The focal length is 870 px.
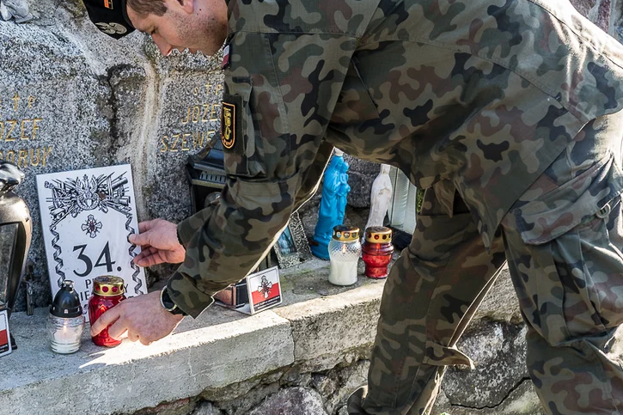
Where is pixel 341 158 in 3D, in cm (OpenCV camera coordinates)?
(10, -17, 300)

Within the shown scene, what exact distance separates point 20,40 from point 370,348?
1410mm

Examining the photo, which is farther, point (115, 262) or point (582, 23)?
point (115, 262)

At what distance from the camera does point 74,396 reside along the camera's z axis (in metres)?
2.16

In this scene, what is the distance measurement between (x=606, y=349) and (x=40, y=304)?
163 cm

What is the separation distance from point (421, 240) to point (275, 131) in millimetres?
668

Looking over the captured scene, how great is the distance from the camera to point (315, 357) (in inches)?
104

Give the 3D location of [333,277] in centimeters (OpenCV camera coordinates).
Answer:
(7, 23, 283)

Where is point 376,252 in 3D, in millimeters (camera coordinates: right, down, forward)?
(216, 148, 2893)

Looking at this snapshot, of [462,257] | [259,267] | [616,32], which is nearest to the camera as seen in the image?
[462,257]

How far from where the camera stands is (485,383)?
119 inches

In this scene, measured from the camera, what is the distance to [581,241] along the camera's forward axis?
70.8 inches

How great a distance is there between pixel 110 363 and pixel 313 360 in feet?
2.25

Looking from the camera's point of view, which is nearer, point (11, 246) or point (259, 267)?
point (11, 246)

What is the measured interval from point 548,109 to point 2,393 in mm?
1406

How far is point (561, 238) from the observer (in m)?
1.80

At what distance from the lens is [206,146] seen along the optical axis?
2.75 meters

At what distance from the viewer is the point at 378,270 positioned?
114 inches

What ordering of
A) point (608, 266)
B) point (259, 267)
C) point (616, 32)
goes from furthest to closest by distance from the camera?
point (616, 32) → point (259, 267) → point (608, 266)

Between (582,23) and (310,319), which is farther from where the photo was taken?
(310,319)

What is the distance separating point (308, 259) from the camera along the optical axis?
3.05 m

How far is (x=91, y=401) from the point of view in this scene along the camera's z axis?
7.20 ft

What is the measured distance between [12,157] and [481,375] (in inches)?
67.3
